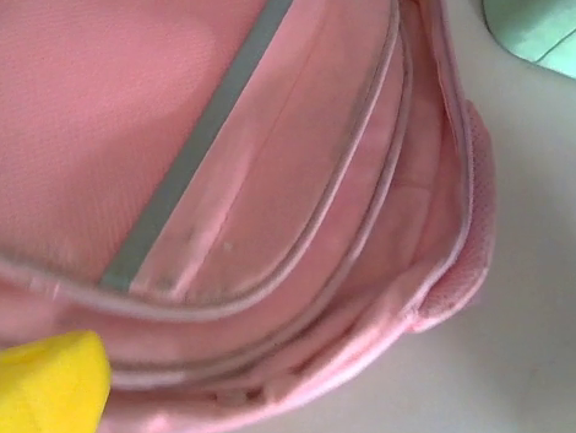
Prompt: What's the z-distance of the pink backpack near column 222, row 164 from the camera?
Response: 18.2 cm.

Prompt: lateral delta fingertips to the pink backpack
Response: Left by 4.8 cm.

